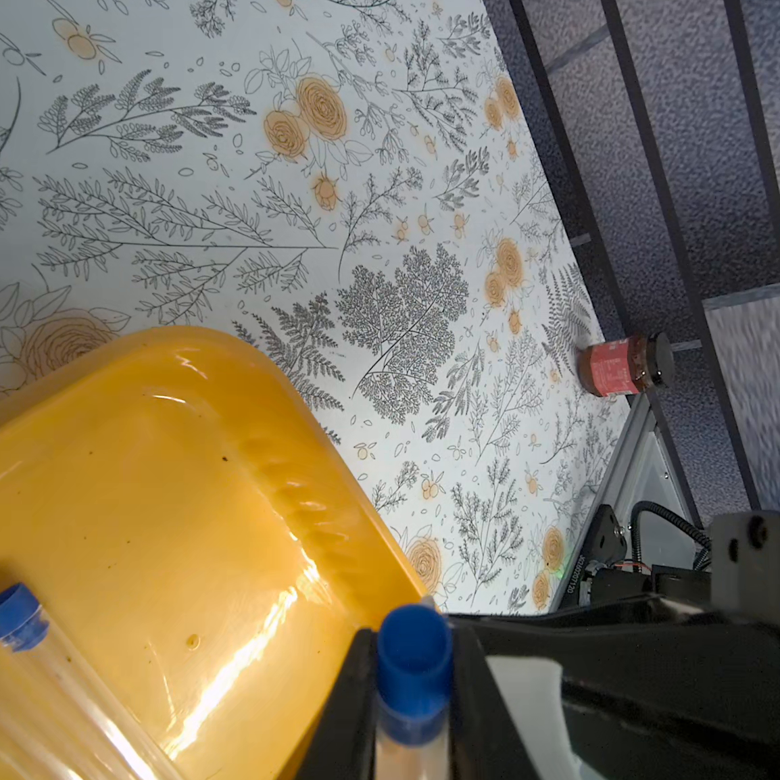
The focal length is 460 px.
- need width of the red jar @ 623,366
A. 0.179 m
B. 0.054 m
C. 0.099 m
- B.
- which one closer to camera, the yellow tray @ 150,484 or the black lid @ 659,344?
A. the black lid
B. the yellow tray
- B.
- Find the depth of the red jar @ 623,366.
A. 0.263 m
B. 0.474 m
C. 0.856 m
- B.
